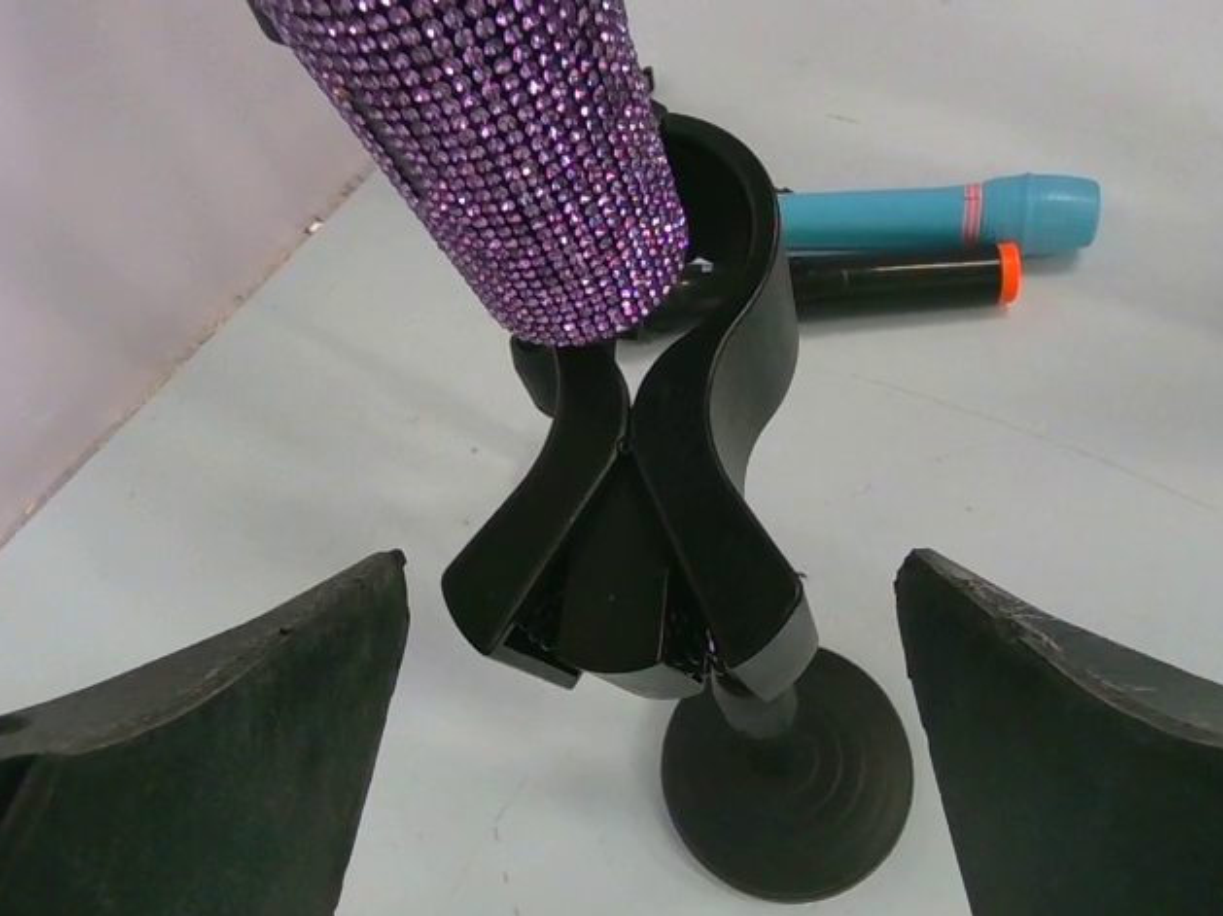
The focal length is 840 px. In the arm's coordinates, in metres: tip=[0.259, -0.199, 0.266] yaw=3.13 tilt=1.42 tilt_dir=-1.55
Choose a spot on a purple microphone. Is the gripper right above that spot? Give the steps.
Purple microphone: at (485, 88)
Where the gripper would land: (650, 574)
Gap right in the image ≈ 0.000 m
Gap up in the image ≈ 0.023 m
Image right, in the arm's axes = (cos(yaw), sin(yaw)) = (cos(3.13), sin(3.13)) = (-1.000, 0.012)
Image up, in the arm's axes = (-sin(yaw), cos(yaw)) = (-0.012, -1.000)
Move = gap right × image right + gap up × image up = 0.000 × (-1.000, 0.012) + 0.023 × (-0.012, -1.000) = (0.000, -0.023) m
New position = tip + move = (0.259, -0.199) + (0.000, -0.023) = (0.259, -0.222) m
Distance to move = √(0.000² + (-0.023)²) = 0.023 m
Lined up (within 0.02 m)? 0.023 ≥ 0.02, so no
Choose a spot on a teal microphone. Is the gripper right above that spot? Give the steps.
Teal microphone: at (1033, 212)
Where the gripper would land: (650, 574)
Gap right in the image ≈ 0.162 m
Gap up in the image ≈ 0.292 m
Image right, in the arm's axes = (cos(yaw), sin(yaw)) = (cos(3.13), sin(3.13)) = (-1.000, 0.012)
Image up, in the arm's axes = (-sin(yaw), cos(yaw)) = (-0.012, -1.000)
Move = gap right × image right + gap up × image up = 0.162 × (-1.000, 0.012) + 0.292 × (-0.012, -1.000) = (-0.166, -0.290) m
New position = tip + move = (0.259, -0.199) + (-0.166, -0.290) = (0.093, -0.489) m
Distance to move = √((-0.166)² + (-0.290)²) = 0.334 m
Lined up (within 0.02 m)? 0.334 ≥ 0.02, so no
